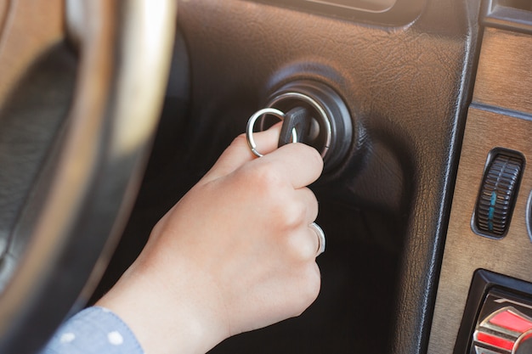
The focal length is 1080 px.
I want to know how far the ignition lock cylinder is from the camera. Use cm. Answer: Roughly 59.2 centimetres
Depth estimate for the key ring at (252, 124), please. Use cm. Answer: Roughly 54.3 centimetres
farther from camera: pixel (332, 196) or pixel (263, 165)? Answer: Pixel (332, 196)
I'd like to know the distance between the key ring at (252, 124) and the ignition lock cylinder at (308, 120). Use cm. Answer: Roughly 5.8 centimetres
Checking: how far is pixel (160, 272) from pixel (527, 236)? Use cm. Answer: Roughly 18.4 centimetres
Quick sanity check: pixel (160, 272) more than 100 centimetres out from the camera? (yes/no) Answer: No
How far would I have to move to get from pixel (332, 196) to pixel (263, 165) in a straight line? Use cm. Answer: Roughly 12.8 centimetres
